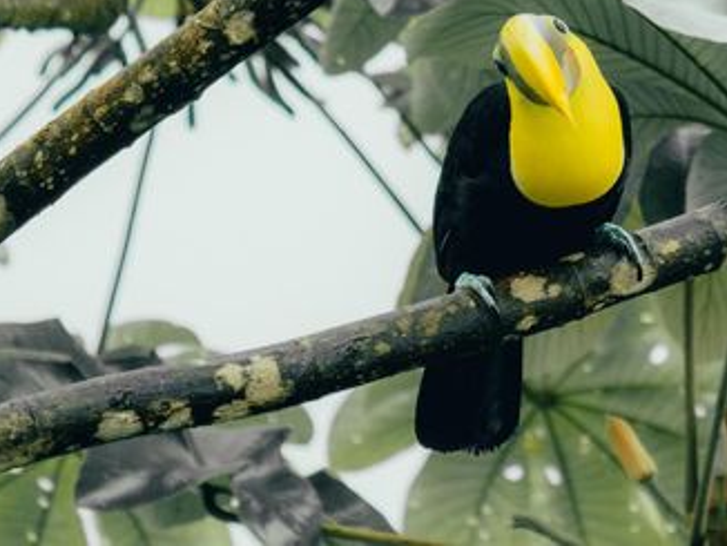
The straight-line distance between the green leaf seen at (618, 47) and the toucan seen at (518, 210) is 0.6 feet.
The estimated width of the toucan seen at (518, 210) is 0.6 feet.
The estimated depth of the green leaf seen at (618, 47) from the camera is 8.4 feet.
